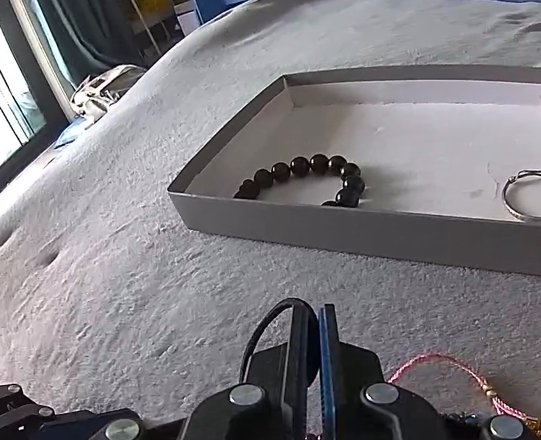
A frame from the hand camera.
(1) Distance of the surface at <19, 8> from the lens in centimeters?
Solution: About 151 centimeters
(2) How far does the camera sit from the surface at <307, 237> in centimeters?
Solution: About 22 centimeters
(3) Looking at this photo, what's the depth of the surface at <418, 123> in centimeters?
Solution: About 30 centimeters
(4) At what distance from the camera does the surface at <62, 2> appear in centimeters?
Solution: About 151 centimeters
